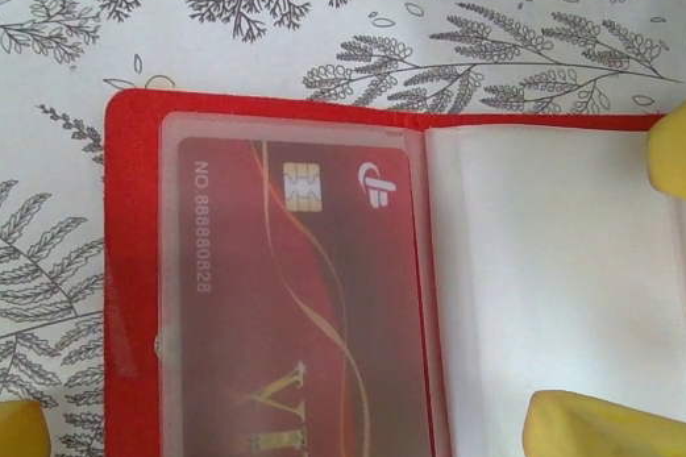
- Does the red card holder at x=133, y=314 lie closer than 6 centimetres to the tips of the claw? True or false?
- true
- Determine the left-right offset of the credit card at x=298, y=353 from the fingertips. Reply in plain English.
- 0.3 centimetres right, more or less.
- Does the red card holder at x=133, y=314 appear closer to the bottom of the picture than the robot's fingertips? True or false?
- False.
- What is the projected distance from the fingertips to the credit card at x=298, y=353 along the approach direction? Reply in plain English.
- 1.6 centimetres.
